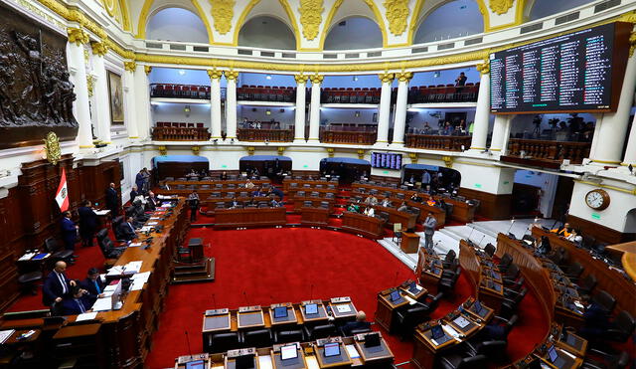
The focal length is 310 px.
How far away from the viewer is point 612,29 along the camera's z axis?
9.39 m

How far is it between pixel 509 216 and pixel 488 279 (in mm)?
9397

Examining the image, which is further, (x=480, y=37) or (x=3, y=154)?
(x=480, y=37)

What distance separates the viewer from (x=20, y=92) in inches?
311

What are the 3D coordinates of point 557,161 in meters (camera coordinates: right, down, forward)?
(9.47, -0.90, 12.13)

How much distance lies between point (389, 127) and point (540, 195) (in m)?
9.73

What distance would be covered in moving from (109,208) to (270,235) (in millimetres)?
6532

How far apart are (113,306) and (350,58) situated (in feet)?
60.7

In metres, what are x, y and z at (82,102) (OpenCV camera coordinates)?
(-8.60, -2.98, 11.25)

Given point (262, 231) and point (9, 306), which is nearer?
point (9, 306)

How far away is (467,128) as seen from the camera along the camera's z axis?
20000 mm

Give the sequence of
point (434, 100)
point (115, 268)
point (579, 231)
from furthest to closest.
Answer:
point (434, 100) → point (579, 231) → point (115, 268)

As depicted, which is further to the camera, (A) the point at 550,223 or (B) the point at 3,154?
(A) the point at 550,223

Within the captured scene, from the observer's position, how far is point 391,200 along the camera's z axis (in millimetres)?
15617

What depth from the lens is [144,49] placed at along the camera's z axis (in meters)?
18.1

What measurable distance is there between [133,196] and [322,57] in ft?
45.7

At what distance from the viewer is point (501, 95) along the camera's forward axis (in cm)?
1391

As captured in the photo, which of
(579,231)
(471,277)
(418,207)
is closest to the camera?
(471,277)

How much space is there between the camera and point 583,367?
205 inches

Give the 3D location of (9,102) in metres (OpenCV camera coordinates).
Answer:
(-7.50, -1.98, 7.47)

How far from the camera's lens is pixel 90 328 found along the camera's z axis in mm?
5086

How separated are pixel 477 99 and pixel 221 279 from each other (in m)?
14.9

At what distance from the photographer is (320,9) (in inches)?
763
